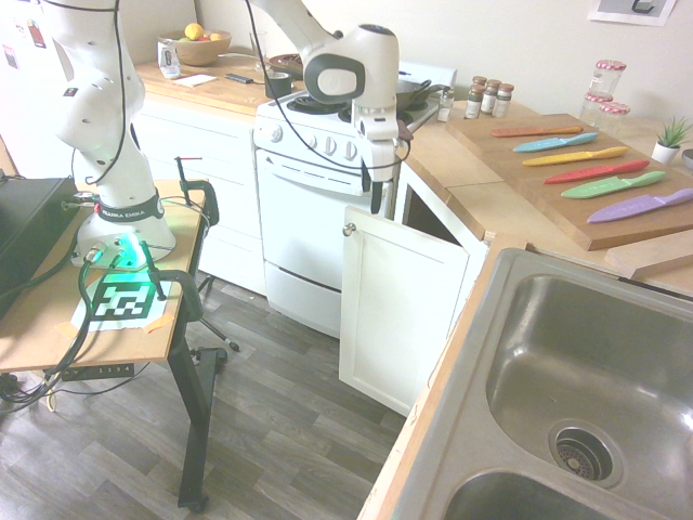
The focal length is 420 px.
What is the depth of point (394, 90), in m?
0.800
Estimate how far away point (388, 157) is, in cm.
80.1
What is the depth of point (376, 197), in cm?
90.0
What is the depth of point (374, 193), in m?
0.890
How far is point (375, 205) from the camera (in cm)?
91.5
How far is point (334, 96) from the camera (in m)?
0.765
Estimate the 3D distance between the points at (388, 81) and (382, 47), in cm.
5.9
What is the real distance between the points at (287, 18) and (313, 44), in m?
0.064
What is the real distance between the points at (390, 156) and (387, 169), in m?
0.025
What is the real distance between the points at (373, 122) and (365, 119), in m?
0.018
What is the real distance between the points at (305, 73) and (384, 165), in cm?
21.7
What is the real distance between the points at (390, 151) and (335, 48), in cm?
20.3
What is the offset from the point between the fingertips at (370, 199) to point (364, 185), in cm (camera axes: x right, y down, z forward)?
-1.4, -3.6, 2.1
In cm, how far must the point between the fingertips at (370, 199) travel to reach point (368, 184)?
4.3
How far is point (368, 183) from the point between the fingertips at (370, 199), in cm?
4.5
